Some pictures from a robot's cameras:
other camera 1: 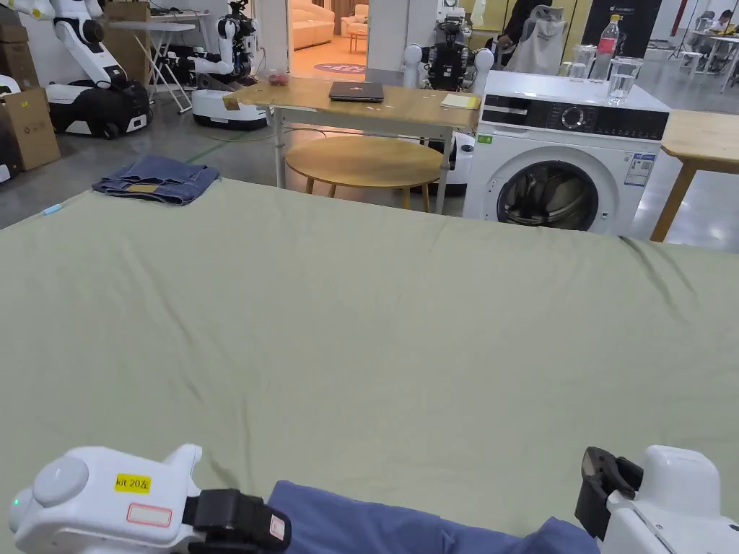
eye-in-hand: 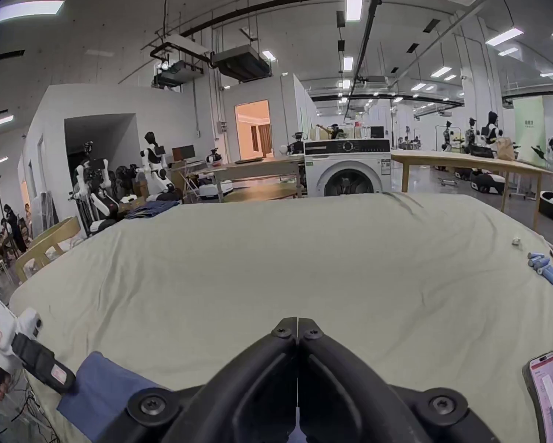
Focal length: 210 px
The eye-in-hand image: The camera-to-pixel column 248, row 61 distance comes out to fourteen feet.
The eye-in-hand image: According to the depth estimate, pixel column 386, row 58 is twenty feet from the camera.
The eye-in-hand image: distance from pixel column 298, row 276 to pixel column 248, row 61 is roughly nineteen feet
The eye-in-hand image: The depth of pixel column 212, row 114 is eighteen feet.
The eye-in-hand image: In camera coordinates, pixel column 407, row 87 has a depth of twenty feet.
